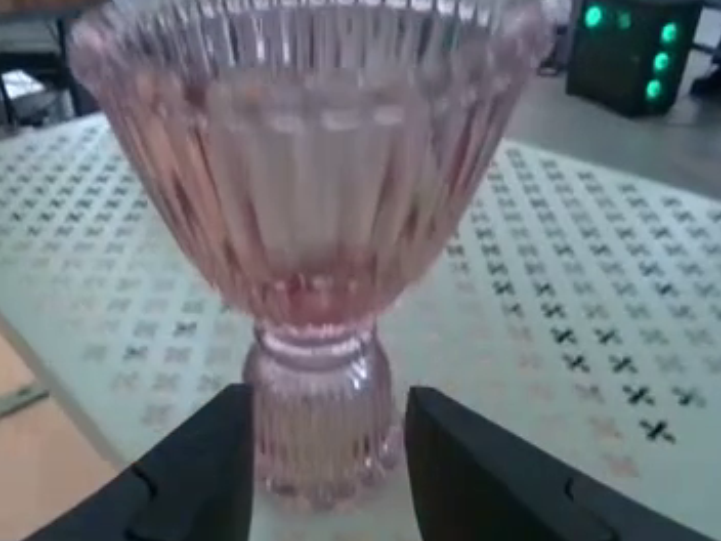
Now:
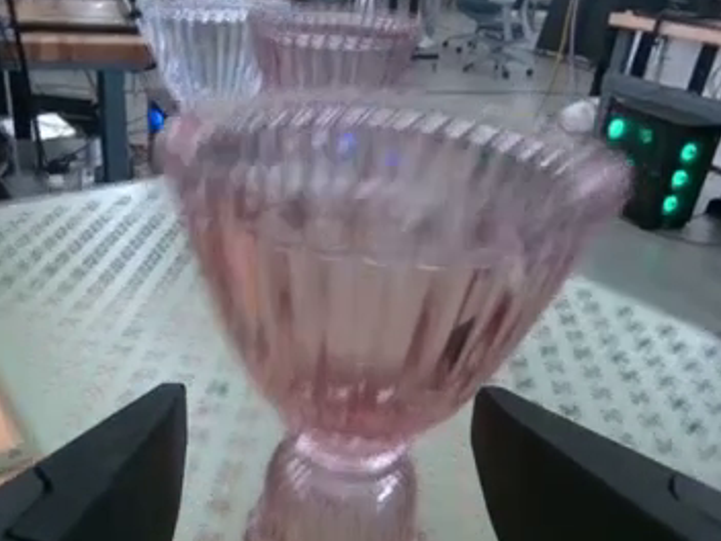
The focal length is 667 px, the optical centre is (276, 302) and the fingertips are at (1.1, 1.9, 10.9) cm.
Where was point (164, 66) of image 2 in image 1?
out of view
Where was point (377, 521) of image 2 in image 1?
[352, 407]
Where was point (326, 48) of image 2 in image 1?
out of view
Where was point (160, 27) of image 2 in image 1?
out of view
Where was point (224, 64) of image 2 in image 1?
out of view
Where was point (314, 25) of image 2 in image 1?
out of view
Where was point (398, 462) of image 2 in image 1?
[367, 343]
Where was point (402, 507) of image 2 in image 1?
[375, 389]
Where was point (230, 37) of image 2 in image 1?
out of view
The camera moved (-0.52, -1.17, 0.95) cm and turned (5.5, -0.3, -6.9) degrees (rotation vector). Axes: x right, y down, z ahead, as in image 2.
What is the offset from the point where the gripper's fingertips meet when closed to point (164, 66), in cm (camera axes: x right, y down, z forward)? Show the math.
Same point in image 1: out of view, so can't triangulate
Depth ≈ 30.2 cm
Right of the camera = (x − centre x) × depth / focal length = (164 − 276) × 30.2 / 667 = -5.1 cm
Down from the camera = (y − centre y) × depth / focal length = (66 − 302) × 30.2 / 667 = -10.7 cm
From the fingertips = (right, down, depth) − fingertips = (-5.1, -10.7, 30.2) − (1.1, 1.9, 10.9) = (-6.2, -12.6, 19.3) cm
Between the fingers? no
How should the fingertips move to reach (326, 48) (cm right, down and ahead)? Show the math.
Same point in image 1: out of view, so can't triangulate
Depth ≈ 23.7 cm
Right of the camera = (x − centre x) × depth / focal length = (326 − 276) × 23.7 / 667 = 1.8 cm
Down from the camera = (y − centre y) × depth / focal length = (48 − 302) × 23.7 / 667 = -9.0 cm
From the fingertips = (right, down, depth) − fingertips = (1.8, -9.0, 23.7) − (1.1, 1.9, 10.9) = (0.7, -10.9, 12.8) cm
Between the fingers? no
